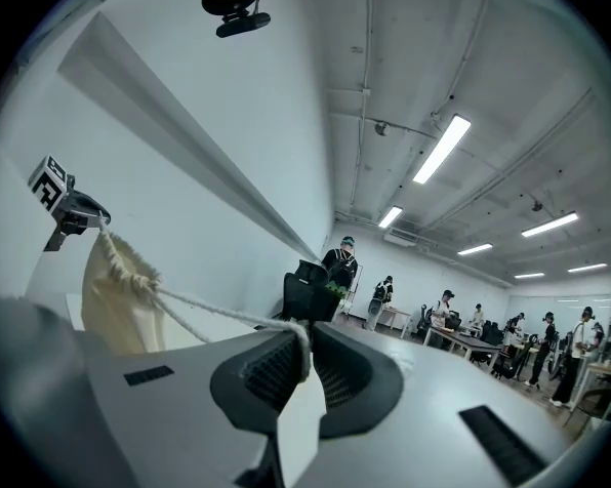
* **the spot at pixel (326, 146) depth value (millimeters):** 1942
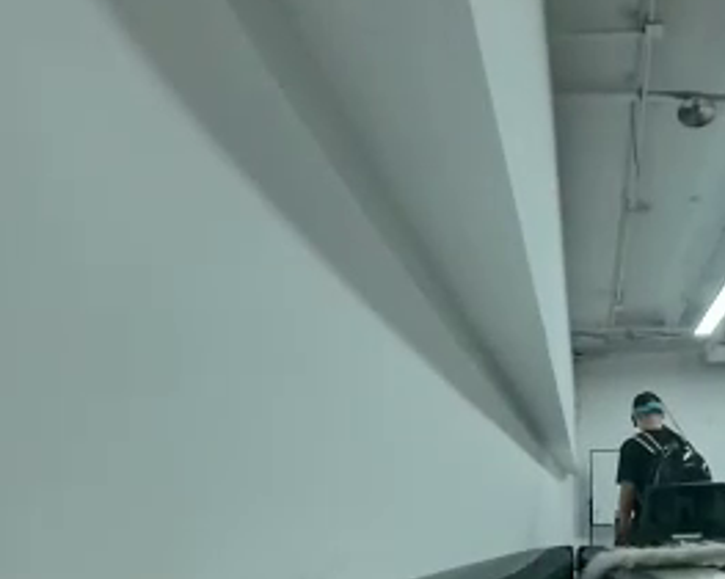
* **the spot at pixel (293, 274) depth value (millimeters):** 408
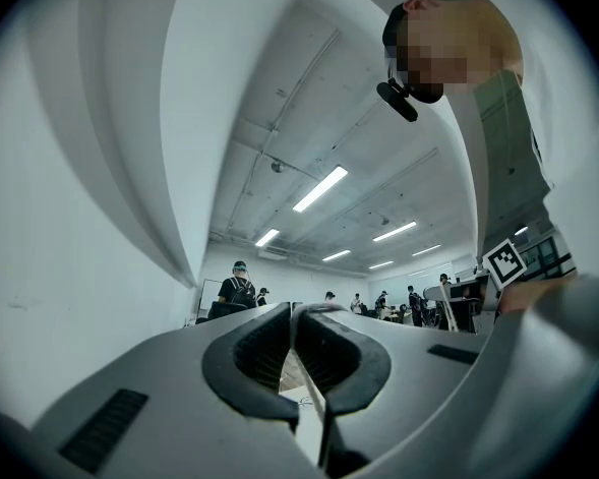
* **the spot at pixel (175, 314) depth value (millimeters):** 1736
